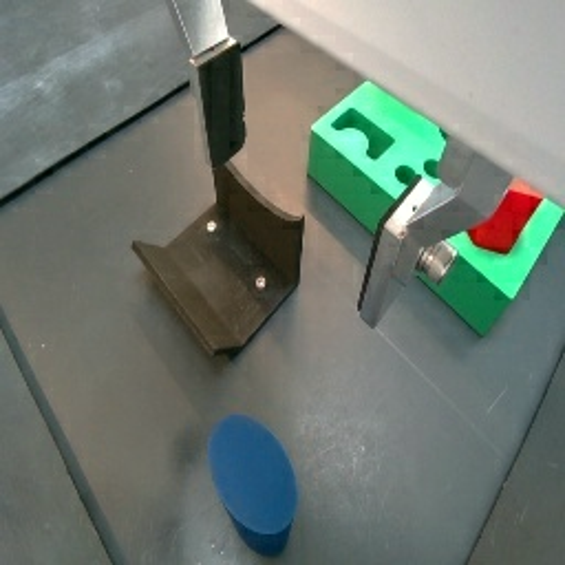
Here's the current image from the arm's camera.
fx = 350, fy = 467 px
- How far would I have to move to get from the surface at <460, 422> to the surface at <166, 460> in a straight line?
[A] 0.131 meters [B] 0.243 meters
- B
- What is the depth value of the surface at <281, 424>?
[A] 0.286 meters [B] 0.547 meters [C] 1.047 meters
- A
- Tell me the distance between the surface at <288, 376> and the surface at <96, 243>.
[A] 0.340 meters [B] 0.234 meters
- B
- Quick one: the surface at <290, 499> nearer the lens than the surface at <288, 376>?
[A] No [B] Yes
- B
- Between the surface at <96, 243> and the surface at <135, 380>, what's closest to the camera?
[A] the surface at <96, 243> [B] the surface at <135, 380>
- B
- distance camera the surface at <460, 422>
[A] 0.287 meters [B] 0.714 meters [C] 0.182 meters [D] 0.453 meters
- A
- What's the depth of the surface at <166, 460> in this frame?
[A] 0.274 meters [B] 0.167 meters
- A
